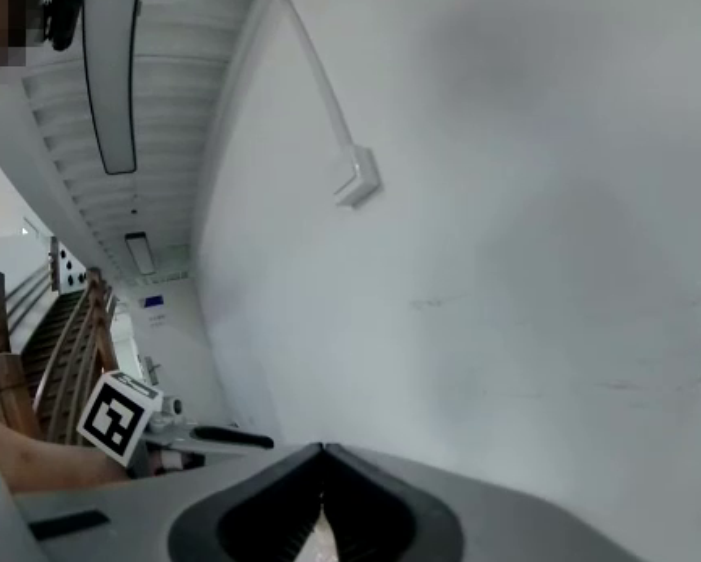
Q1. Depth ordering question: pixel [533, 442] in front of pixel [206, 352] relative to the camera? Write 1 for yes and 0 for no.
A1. 1

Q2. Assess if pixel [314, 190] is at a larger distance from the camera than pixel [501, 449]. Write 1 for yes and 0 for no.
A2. 1

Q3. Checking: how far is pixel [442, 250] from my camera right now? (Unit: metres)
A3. Approximately 0.369 m

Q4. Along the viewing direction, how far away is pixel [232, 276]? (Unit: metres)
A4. Approximately 1.296 m

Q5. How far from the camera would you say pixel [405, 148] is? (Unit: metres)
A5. Approximately 0.392 m

